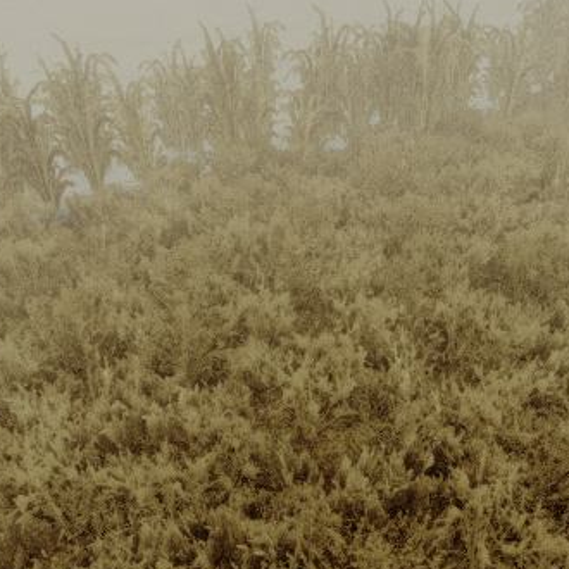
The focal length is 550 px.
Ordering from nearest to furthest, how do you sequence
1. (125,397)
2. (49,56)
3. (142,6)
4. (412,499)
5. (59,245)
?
1. (412,499)
2. (125,397)
3. (59,245)
4. (49,56)
5. (142,6)

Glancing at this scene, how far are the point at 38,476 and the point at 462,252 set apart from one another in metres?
4.20

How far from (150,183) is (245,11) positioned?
19110 mm

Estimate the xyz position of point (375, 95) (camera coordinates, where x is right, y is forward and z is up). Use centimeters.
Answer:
(148, 910, 309)

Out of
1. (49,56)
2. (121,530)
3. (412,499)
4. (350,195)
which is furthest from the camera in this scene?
(49,56)

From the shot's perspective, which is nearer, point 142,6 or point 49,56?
point 49,56

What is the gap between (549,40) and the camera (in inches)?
435

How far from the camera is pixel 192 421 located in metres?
3.77

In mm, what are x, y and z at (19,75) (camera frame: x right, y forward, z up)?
(-7505, 15595, 5933)

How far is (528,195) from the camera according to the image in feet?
23.4

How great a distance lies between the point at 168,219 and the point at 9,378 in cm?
259

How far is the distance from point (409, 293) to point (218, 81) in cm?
496

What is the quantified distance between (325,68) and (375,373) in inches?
229

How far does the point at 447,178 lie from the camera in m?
6.80

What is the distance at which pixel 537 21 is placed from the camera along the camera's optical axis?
10.9 meters

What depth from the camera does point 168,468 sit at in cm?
309

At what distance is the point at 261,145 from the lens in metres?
7.68

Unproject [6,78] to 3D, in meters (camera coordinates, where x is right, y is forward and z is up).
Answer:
(-3.64, 7.18, 2.69)

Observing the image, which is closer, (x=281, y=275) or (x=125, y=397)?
(x=125, y=397)

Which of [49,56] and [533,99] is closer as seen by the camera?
[533,99]

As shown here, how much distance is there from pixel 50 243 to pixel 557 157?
5.92 m

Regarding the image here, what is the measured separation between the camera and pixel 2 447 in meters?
3.65

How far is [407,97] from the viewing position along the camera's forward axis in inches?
338
